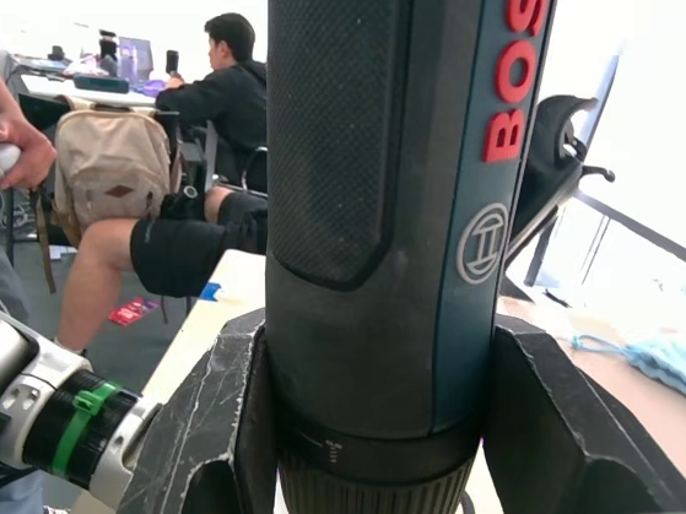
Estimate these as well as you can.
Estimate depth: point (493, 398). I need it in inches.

Around 3 in.

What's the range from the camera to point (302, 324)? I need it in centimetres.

About 7 cm from the camera.

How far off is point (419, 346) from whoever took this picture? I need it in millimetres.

Looks like 65 mm.

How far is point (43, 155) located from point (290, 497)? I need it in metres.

~0.73 m

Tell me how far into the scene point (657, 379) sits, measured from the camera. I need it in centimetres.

56 cm from the camera.

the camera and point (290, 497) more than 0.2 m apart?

no

